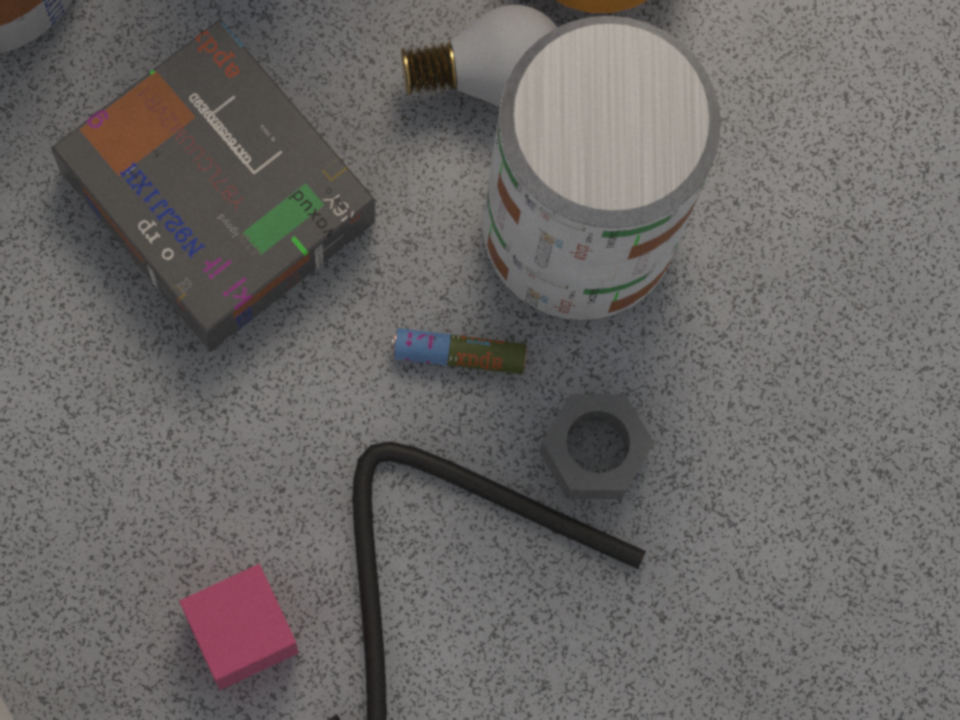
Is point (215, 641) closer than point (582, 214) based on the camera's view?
No

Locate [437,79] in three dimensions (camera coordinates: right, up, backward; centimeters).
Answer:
(-1.4, 9.5, -89.1)

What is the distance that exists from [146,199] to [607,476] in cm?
17.6

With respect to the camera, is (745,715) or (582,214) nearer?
(582,214)

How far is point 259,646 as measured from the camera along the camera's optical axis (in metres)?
0.837

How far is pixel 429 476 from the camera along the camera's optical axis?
881 mm

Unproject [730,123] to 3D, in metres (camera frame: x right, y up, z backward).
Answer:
(0.086, 0.082, -0.913)

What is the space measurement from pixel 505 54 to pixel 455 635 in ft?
0.633

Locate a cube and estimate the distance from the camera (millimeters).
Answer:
[239, 626], 838 millimeters

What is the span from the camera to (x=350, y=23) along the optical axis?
0.915 m

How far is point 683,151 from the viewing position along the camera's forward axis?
0.782 meters

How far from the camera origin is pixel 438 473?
34.46 inches

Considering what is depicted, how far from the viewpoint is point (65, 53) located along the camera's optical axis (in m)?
0.909

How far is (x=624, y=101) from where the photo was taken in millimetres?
785

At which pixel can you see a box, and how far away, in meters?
(215, 184), 0.870 meters

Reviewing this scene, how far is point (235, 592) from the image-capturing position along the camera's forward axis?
84.1cm

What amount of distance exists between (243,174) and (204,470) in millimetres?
99

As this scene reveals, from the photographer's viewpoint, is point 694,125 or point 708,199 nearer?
point 694,125

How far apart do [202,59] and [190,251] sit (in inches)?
2.61
